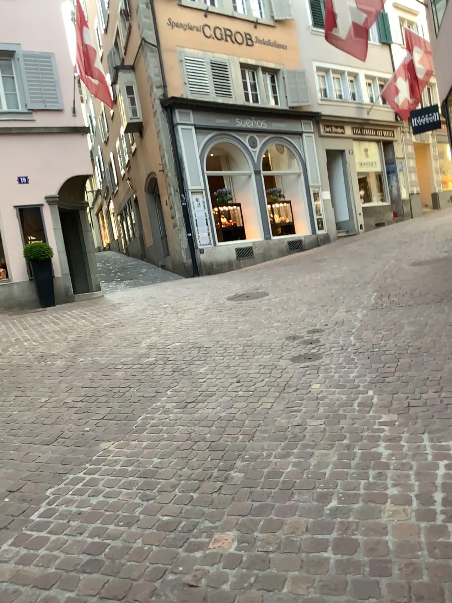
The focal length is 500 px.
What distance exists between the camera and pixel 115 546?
2199 millimetres

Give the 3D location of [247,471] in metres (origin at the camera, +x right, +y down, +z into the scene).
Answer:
(0.12, 0.93, 2.65)

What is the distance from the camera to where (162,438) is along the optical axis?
10.6 ft

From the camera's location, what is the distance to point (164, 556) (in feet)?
6.82

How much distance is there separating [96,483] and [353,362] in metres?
2.26

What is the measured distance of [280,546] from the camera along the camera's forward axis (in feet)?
6.52

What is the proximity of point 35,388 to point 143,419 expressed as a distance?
5.26 feet

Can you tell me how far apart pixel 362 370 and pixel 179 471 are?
5.85ft

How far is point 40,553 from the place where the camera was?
2.23 metres

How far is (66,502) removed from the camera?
264 centimetres

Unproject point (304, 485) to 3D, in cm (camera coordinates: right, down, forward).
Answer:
(38, 91, 240)

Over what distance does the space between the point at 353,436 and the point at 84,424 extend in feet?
6.40

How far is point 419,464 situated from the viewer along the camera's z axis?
2383mm

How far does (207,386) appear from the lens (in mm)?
4152

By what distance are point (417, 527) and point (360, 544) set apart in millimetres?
235

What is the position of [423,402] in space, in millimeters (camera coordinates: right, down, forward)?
(1223, 663, 3080)

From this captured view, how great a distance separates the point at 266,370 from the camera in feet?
14.3
